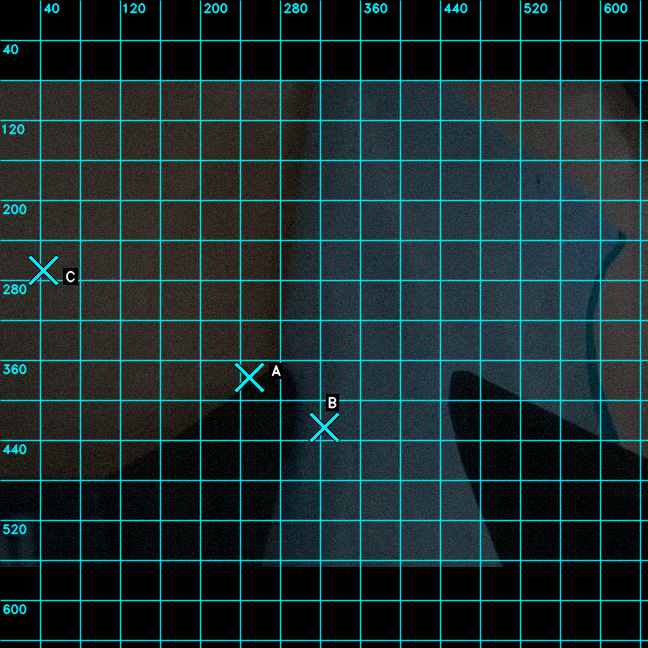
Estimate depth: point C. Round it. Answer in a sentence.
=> The distance between the camera and point C comes out to 8 centimeters.
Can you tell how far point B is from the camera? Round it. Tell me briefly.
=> Point B appears at a camera distance of 10 centimeters.
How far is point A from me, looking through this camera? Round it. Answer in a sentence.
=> In this image, the depth of point A is roughly 10 centimeters.
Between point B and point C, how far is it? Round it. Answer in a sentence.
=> Measured point to point, point C and point B are 7 centimeters apart.
